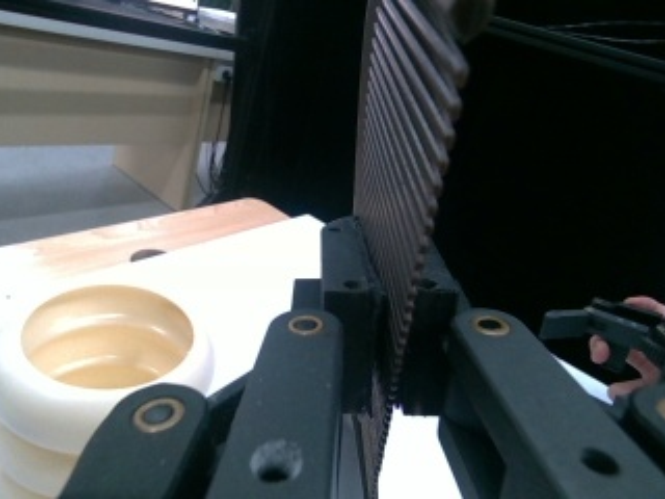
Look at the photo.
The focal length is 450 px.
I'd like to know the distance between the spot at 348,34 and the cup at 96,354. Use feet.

4.1 feet

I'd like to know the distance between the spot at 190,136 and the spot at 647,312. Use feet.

5.8 feet

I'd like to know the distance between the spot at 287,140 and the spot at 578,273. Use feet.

3.1 feet

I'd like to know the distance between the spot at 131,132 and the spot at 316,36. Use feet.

2.6 feet

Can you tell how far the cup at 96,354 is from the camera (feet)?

0.8 feet

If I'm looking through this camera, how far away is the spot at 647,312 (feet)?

1.3 feet

